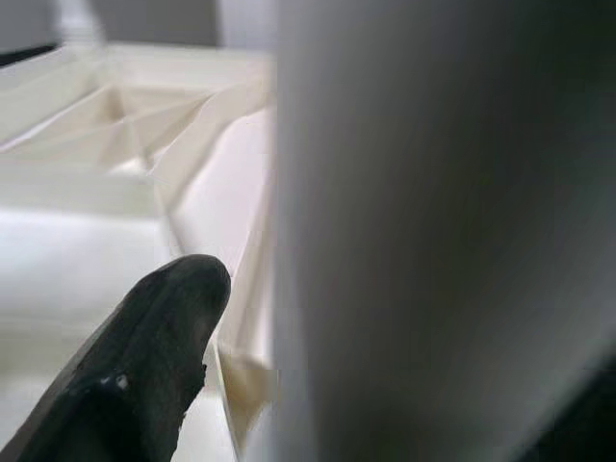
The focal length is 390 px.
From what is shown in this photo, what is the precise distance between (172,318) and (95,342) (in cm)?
1.2

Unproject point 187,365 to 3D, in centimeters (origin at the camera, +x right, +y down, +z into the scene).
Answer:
(-2.1, 2.5, 6.9)

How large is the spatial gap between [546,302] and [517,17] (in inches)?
1.71

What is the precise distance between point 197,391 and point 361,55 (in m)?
0.066

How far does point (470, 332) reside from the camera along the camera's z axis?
0.067m

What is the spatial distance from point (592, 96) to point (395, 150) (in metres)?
0.026

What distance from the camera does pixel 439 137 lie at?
0.178 ft

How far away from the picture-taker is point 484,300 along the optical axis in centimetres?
6.4

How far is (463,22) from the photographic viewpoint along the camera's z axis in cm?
4.7

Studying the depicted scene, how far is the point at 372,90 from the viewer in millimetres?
62

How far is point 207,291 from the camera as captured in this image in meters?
0.079

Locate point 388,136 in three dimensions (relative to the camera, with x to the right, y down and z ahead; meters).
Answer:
(0.013, -0.014, 0.062)

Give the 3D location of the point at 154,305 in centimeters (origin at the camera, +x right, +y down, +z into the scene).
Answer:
(-2.6, 1.4, 6.7)

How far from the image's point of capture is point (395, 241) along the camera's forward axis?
0.068 metres

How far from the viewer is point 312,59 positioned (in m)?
0.071

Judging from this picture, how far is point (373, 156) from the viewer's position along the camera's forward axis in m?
0.067

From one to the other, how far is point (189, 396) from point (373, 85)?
0.062m

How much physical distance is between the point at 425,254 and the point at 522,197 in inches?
0.66
